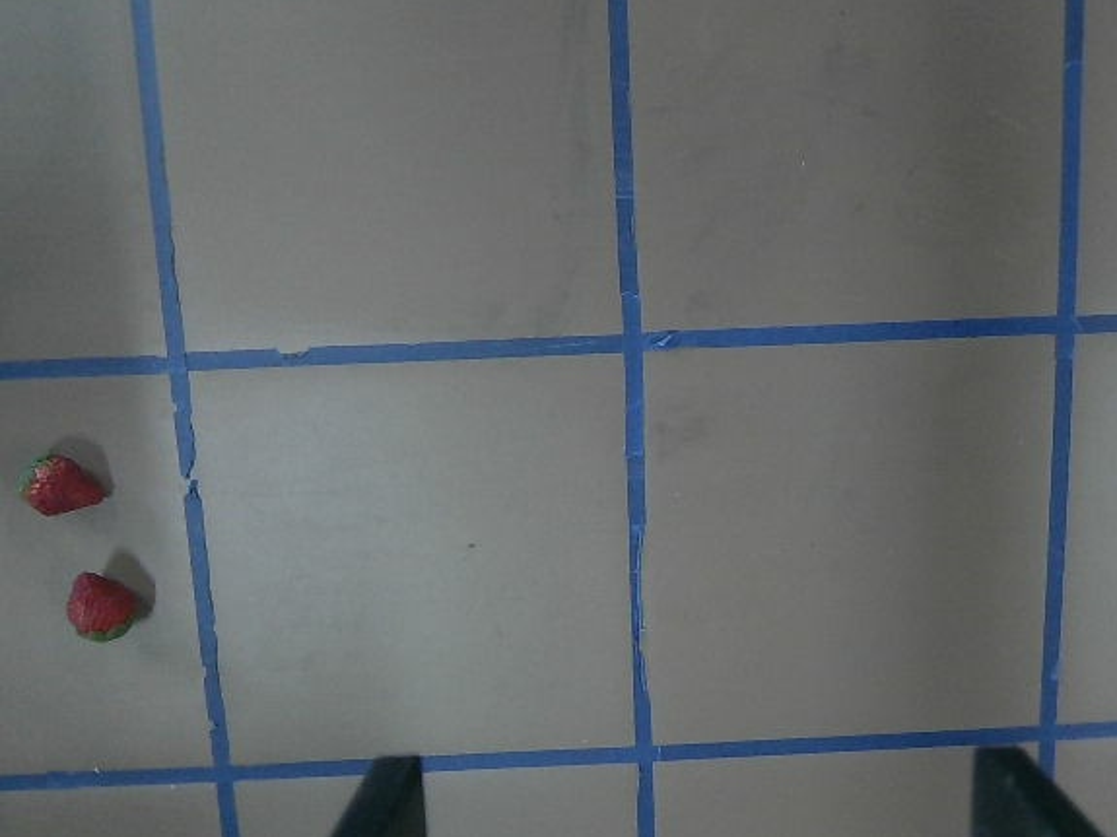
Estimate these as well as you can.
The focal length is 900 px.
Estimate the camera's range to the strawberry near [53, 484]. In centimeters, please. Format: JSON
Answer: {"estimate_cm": 46.8}
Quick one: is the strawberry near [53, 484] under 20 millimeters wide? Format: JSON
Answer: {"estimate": false}
